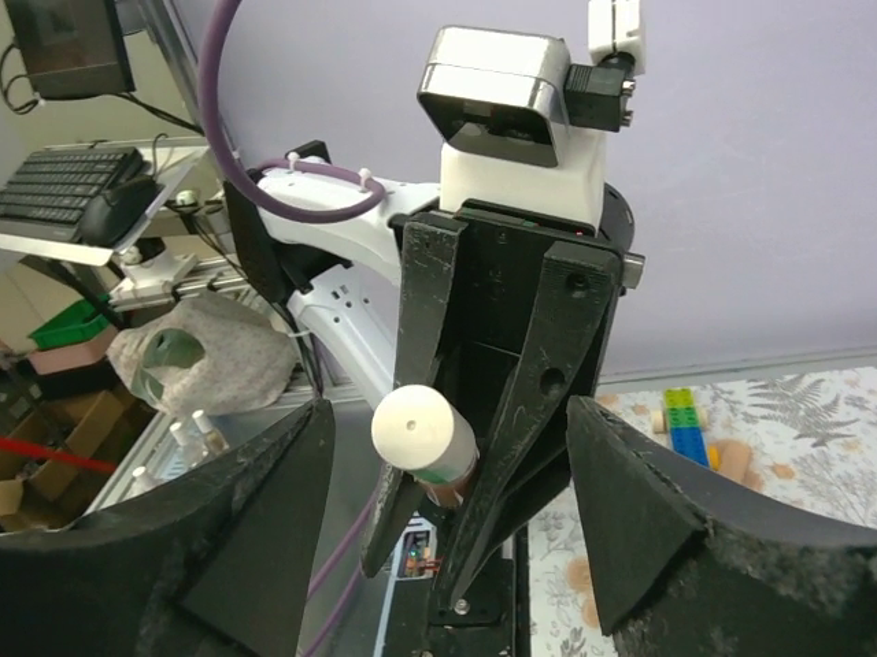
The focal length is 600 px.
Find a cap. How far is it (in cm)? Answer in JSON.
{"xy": [418, 429], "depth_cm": 15.7}
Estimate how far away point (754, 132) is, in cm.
66.0
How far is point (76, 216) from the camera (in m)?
0.692
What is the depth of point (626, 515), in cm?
9.6
